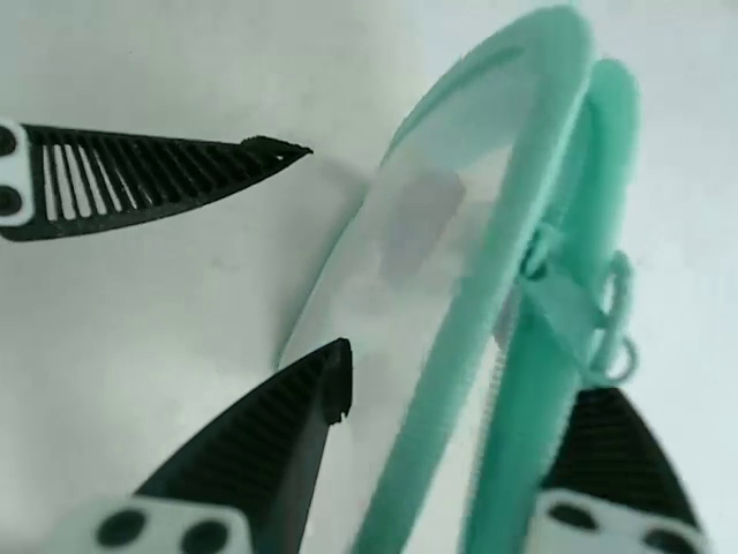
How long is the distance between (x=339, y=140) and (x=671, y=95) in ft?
0.654

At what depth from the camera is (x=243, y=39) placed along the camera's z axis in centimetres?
25.5

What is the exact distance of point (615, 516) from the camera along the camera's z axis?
2.83 inches

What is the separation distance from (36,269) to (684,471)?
397 mm

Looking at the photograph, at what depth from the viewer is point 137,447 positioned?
10.32 inches

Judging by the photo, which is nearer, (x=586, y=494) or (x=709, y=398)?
(x=586, y=494)

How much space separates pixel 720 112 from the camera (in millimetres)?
315

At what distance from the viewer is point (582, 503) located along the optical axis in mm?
74

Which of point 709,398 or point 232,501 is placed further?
point 709,398

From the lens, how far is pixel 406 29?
0.887 ft

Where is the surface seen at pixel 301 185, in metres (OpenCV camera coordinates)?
(-0.040, -0.047, 0.267)

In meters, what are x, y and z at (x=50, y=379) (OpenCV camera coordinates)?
(-0.158, 0.049, 0.250)

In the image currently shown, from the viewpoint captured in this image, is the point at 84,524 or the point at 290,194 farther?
the point at 290,194

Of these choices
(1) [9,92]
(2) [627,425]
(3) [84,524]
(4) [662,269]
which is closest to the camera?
(3) [84,524]

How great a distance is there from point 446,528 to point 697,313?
20.5 cm

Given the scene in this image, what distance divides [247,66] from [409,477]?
226 millimetres

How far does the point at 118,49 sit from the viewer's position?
24.4 centimetres

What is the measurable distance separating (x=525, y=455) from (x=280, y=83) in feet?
0.751

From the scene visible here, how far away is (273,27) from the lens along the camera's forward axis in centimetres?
25.7

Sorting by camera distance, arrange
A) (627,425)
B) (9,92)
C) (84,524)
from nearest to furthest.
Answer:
(84,524)
(627,425)
(9,92)

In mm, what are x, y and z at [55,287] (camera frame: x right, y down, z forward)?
(-153, 5, 247)

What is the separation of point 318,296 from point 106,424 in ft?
0.399

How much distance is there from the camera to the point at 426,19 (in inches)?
10.70
